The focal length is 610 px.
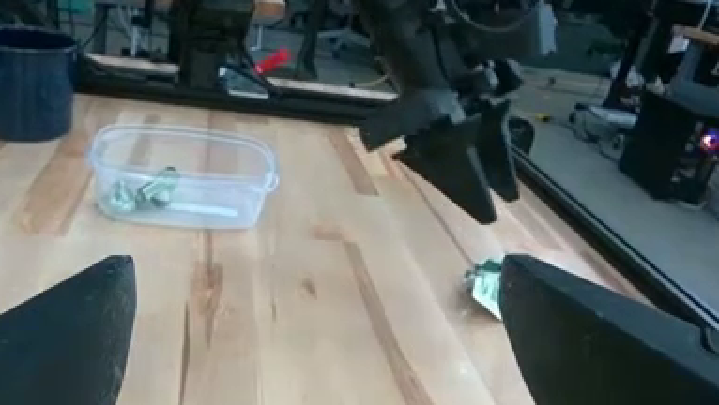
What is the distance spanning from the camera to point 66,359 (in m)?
0.07

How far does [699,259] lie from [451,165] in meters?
2.72

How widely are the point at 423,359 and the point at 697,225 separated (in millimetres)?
3121

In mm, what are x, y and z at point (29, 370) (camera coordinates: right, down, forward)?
(-37, 19, 64)

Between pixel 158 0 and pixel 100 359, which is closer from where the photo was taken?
pixel 100 359

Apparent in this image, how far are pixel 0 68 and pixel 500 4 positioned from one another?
1.348ft

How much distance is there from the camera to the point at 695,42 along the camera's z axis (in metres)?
3.42

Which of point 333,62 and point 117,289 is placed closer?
point 117,289

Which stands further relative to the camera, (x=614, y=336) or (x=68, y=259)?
(x=68, y=259)

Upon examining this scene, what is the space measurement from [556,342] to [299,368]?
0.27m

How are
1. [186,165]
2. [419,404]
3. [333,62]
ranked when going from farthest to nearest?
1. [333,62]
2. [186,165]
3. [419,404]

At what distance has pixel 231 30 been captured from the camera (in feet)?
2.31

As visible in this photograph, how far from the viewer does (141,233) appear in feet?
1.43

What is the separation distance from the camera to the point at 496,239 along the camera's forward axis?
56.0 centimetres

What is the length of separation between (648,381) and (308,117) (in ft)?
2.28

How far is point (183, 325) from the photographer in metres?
0.35

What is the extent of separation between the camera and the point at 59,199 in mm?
451

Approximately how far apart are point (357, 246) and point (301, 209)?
0.222 feet

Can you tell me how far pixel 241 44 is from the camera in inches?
28.30

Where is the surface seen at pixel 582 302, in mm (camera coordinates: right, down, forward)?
(30, 14, 90)

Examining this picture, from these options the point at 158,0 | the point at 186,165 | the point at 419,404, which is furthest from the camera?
the point at 158,0

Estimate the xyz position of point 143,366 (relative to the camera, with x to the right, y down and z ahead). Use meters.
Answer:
(-0.115, 0.088, 0.317)

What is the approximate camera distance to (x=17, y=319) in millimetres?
74
